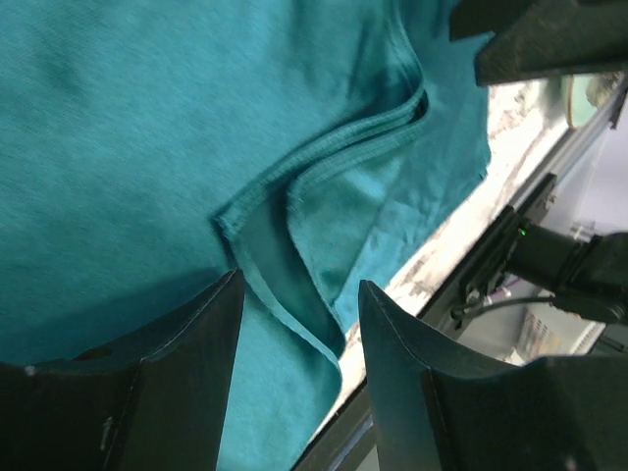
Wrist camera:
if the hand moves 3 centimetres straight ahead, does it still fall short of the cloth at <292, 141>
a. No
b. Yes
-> b
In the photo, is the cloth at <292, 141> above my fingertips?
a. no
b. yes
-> b
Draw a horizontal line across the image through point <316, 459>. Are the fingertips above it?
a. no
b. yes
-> b
